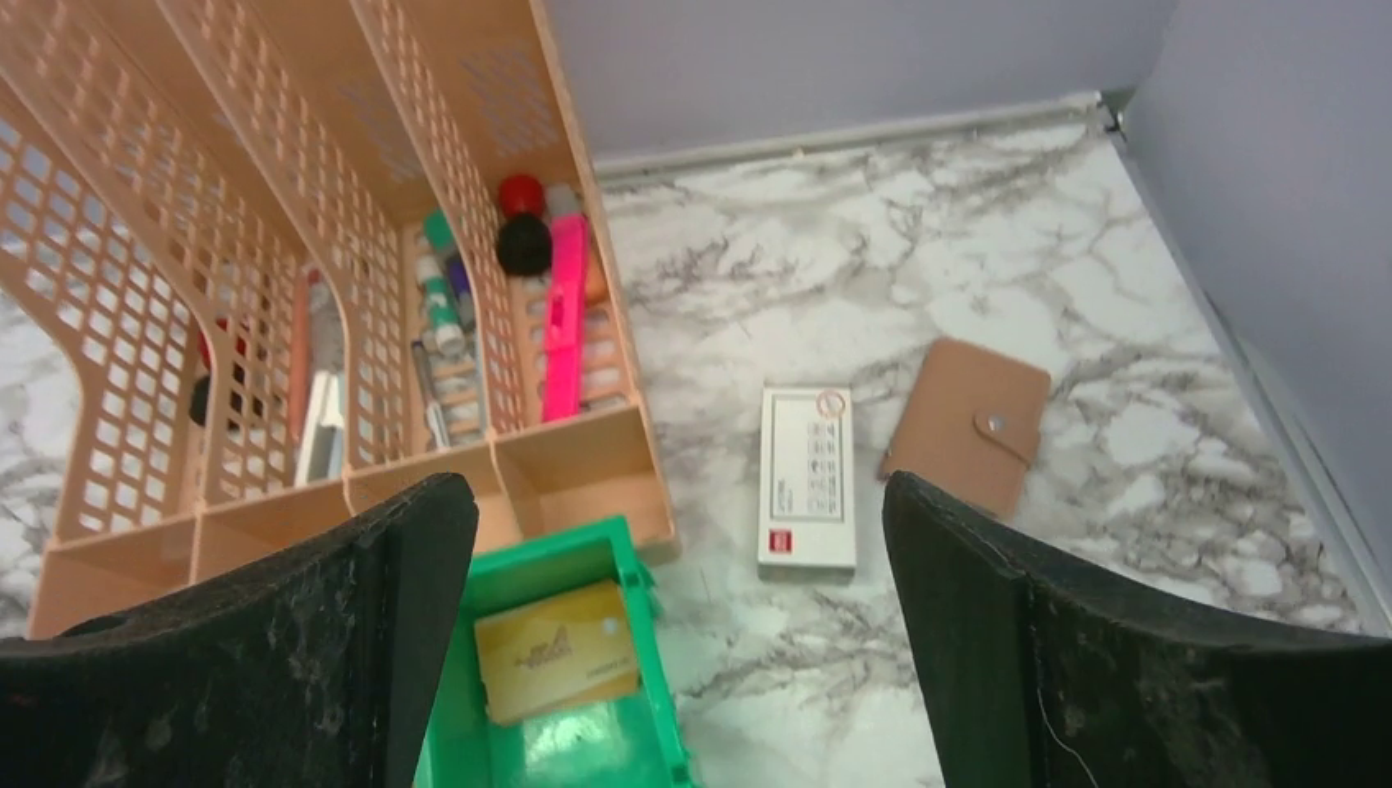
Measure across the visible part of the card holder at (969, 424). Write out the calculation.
Actual size ≈ 8.3 cm
Edges: (906, 402), (1037, 451)
Apparent size = √((1037 - 906)² + (451 - 402)²) = 140 px
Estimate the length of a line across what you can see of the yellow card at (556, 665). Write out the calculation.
Actual size ≈ 6.1 cm
Edges: (540, 600), (568, 708)
Apparent size = √((568 - 540)² + (708 - 600)²) = 112 px
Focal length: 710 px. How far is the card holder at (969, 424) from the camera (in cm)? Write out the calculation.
Distance = focal length · actual size / apparent size = 710 · 8.3 / 140 = 42.1 cm
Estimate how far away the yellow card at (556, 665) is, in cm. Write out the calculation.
Distance = focal length · actual size / apparent size = 710 · 6.1 / 112 = 38.7 cm
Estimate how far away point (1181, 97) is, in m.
0.534
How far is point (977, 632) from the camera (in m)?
0.097
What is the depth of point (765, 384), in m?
0.481
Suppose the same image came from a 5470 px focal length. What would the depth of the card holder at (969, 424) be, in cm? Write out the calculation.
Distance = focal length · actual size / apparent size = 5470 · 8.3 / 140 = 324.3 cm
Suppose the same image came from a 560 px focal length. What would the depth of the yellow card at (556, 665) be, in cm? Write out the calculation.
Distance = focal length · actual size / apparent size = 560 · 6.1 / 112 = 30.5 cm
